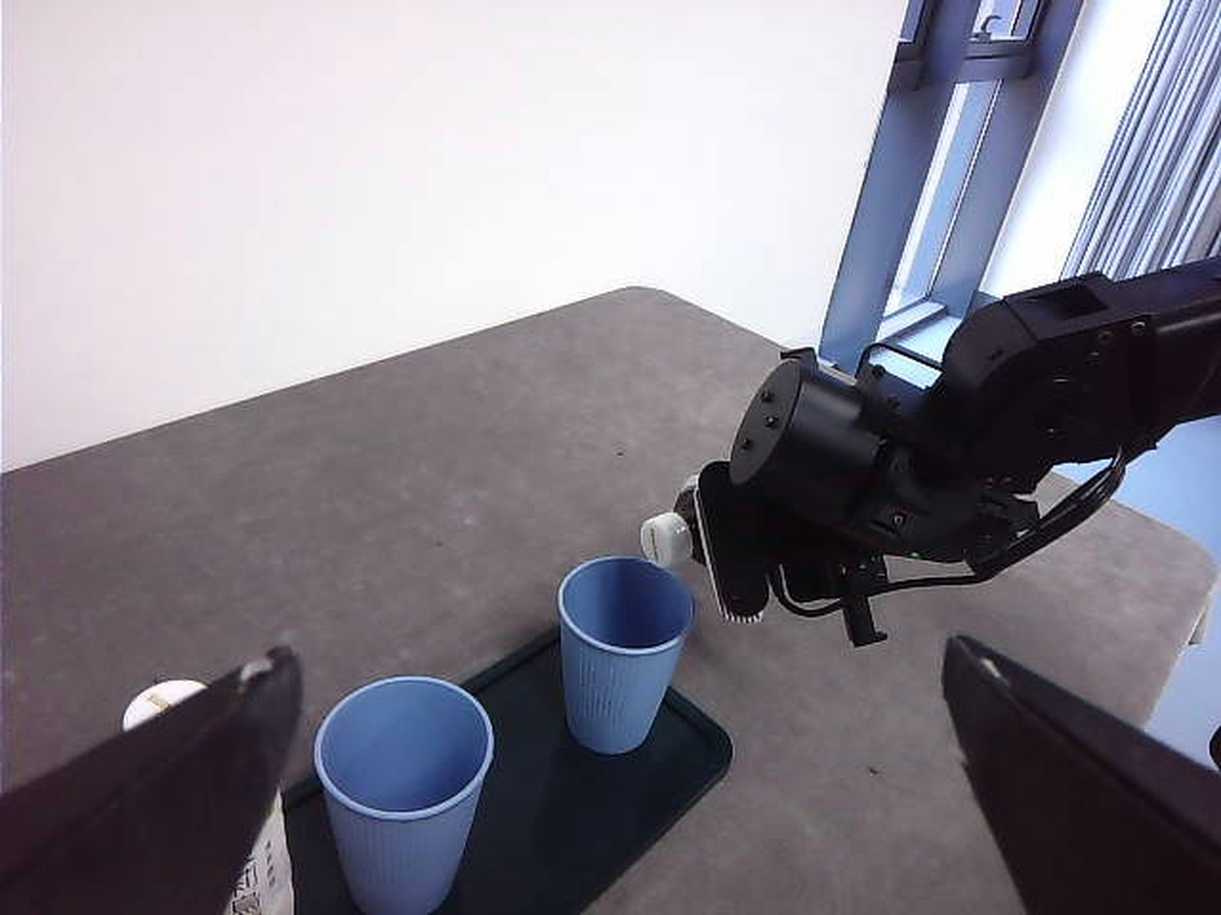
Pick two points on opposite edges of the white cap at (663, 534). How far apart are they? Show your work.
Physical size ~ 3.1 cm
Opposite edges: (656, 517), (676, 562)
Size in pixels = sqrt((676 - 656)**2 + (562 - 517)**2) = 49 px
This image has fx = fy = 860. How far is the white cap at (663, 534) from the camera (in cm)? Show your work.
Distance from the camera = focal length * physical size / size in pixels = 860 * 3.1 / 49 = 54.4 cm
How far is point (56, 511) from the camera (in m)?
0.691
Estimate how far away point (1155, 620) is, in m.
0.772
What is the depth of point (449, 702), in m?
0.454
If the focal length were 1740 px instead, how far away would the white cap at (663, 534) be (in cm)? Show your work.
Distance from the camera = focal length * physical size / size in pixels = 1740 * 3.1 / 49 = 110.1 cm
